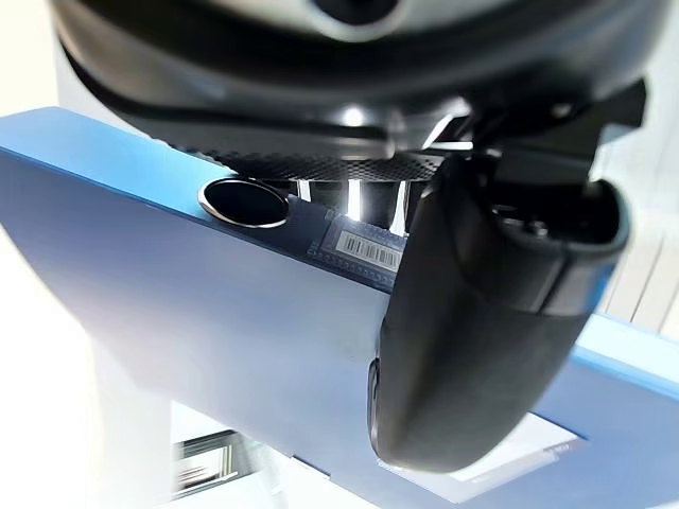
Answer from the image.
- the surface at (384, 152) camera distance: 5.8 cm.
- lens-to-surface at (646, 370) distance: 8.5 cm.
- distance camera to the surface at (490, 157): 5.1 cm.
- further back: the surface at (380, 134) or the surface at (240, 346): The surface at (240, 346).
